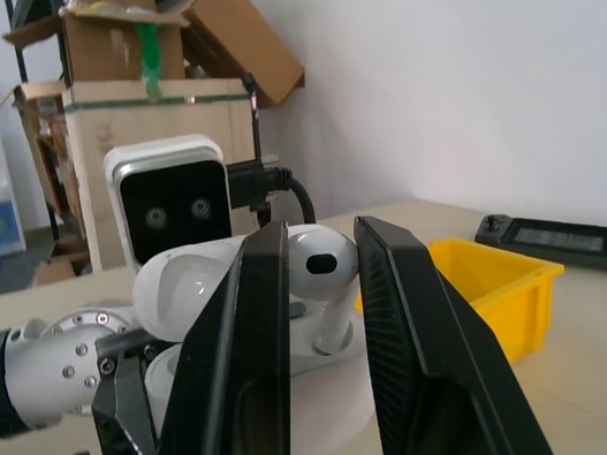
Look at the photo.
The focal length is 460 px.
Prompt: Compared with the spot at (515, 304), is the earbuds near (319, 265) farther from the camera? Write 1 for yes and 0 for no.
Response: 0

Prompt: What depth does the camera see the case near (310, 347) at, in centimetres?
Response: About 10.8 cm from the camera.

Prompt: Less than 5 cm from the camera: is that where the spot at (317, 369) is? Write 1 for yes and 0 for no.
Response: 0

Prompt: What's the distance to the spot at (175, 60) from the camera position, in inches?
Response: Maybe 39.5 in.

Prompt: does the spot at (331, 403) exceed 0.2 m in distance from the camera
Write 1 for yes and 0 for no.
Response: 0

